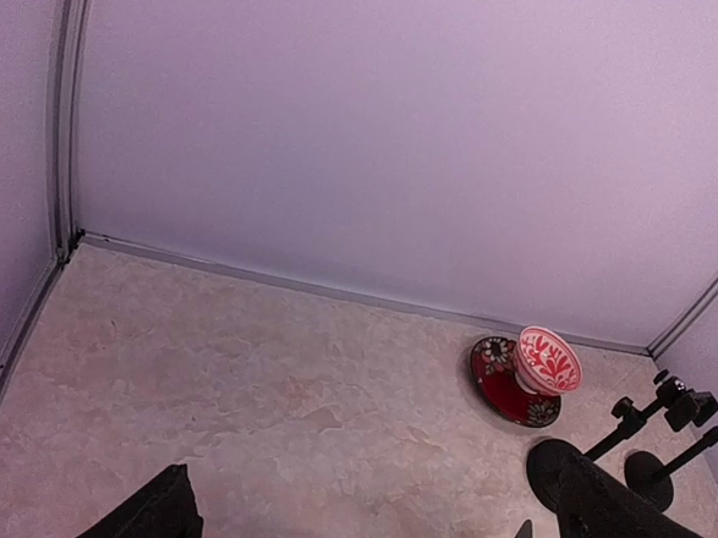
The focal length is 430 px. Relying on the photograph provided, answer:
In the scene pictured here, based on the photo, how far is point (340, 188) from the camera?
0.528m

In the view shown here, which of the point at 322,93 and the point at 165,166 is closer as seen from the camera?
the point at 322,93

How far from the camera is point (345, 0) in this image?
0.384 m

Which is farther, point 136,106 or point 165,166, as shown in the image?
point 165,166

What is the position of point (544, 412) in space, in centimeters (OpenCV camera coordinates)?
(26.1, 20.2, 54.7)

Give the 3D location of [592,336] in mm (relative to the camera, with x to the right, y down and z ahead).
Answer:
(478, 138, 789)

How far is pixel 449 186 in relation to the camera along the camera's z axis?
1.773 feet

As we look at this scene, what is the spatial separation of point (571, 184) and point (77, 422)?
26.02 inches

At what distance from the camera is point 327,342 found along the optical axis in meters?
0.523

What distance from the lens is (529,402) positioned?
55.7 centimetres

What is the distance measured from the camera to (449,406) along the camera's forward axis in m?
0.513

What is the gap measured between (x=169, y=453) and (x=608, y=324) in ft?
2.638

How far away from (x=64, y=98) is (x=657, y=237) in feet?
2.958

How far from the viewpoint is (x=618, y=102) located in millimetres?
473

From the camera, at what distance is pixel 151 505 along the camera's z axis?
0.239 feet

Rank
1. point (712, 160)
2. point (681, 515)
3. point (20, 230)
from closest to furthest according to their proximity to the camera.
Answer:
point (20, 230) → point (681, 515) → point (712, 160)

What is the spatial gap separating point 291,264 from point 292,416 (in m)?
0.233

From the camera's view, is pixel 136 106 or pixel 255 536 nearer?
pixel 255 536

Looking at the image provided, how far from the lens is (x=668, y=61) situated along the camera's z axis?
433mm

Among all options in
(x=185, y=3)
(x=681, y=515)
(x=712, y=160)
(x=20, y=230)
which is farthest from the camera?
(x=712, y=160)

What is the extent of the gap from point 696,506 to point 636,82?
69.3cm

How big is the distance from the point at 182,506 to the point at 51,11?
470 millimetres

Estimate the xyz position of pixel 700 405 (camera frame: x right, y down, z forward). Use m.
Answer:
(0.333, 0.132, 0.315)
